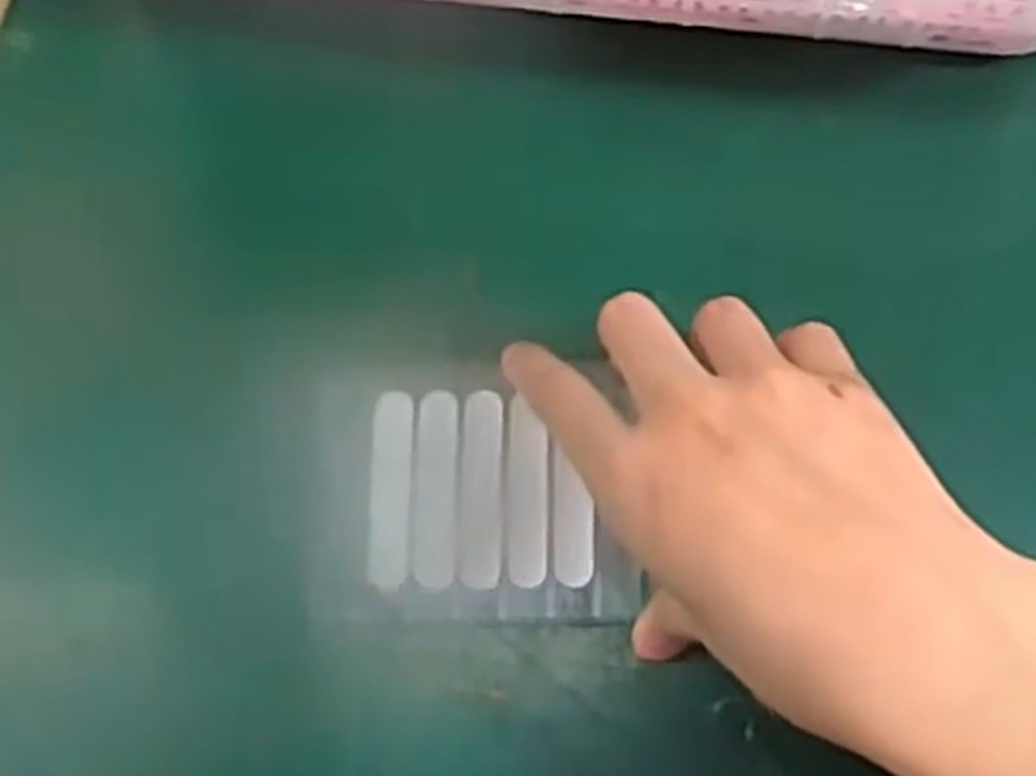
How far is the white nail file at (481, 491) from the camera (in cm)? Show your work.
Edge pixels: (481, 389), (479, 594)
Physical size ≈ 5.4 cm
Size in pixels = sqrt((481 - 479)^2 + (594 - 389)^2) = 205 px
Focal length ≈ 1260 px
Depth = focal length * physical size / size in pixels = 1260 * 5.4 / 205 = 33.2 cm
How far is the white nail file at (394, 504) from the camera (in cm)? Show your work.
Edge pixels: (394, 390), (385, 595)
Physical size ≈ 5.4 cm
Size in pixels = sqrt((394 - 385)^2 + (595 - 390)^2) = 205 px
Depth = focal length * physical size / size in pixels = 1260 * 5.4 / 205 = 33.2 cm
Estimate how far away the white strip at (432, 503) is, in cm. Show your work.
Edge pixels: (438, 389), (432, 594)
Physical size ≈ 5.4 cm
Size in pixels = sqrt((438 - 432)^2 + (594 - 389)^2) = 205 px
Depth = focal length * physical size / size in pixels = 1260 * 5.4 / 205 = 33.2 cm
